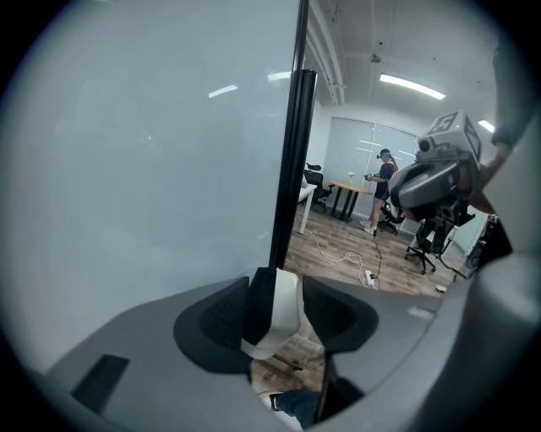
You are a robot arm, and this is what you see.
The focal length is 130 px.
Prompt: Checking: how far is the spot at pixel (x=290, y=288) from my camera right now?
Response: Roughly 9.3 centimetres from the viewpoint.

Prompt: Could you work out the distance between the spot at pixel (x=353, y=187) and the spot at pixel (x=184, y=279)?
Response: It's about 310.4 centimetres.

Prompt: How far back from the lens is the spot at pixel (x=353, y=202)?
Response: 271.2 centimetres or so.

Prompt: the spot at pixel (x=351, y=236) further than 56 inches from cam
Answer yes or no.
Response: yes

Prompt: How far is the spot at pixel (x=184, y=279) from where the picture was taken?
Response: Somewhere near 6.5 centimetres.

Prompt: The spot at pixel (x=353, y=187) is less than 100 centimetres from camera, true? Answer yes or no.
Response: no

